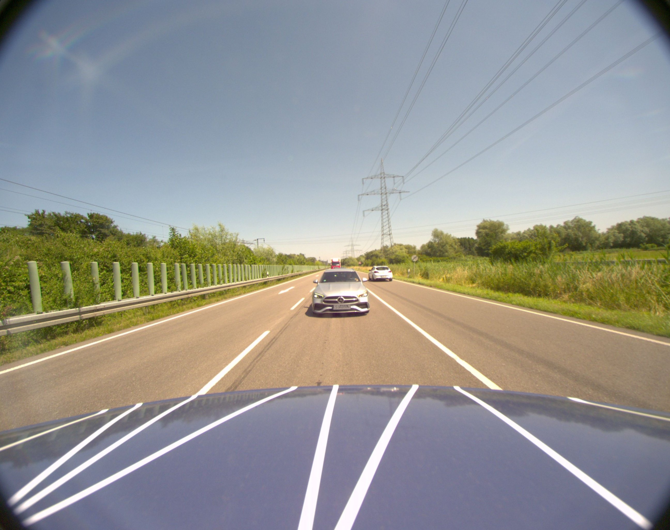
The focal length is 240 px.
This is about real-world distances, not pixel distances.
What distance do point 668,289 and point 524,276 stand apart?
4.44 m

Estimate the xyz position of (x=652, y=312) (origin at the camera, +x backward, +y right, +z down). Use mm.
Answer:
(-6168, 8275, 1179)

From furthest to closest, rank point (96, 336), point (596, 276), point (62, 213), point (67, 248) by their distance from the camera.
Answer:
point (62, 213)
point (67, 248)
point (596, 276)
point (96, 336)

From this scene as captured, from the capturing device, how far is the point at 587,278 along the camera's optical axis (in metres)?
7.80

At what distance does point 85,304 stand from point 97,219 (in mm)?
48759

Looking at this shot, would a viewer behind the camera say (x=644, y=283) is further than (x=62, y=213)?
No

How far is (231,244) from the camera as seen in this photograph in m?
21.7

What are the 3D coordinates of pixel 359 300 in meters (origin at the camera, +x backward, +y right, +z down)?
(-7.36, 0.73, 1.02)

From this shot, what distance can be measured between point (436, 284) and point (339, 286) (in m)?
10.8

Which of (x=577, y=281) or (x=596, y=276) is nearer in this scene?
(x=596, y=276)

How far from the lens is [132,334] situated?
6499 mm

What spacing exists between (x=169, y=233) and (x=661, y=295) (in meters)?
21.0

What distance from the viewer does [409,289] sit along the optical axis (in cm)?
1538

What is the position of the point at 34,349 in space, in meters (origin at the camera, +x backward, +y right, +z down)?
(-5.47, -7.03, 1.89)

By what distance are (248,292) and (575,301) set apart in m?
16.2

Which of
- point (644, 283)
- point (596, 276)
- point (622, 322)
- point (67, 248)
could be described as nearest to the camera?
point (622, 322)

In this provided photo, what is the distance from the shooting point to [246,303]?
11583 millimetres

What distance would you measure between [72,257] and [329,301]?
941 centimetres

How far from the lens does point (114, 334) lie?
6.54 m

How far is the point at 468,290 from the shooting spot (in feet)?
40.0

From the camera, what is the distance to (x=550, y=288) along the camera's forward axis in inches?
356

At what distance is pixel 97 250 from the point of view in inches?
414

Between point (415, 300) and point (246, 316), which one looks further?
point (415, 300)
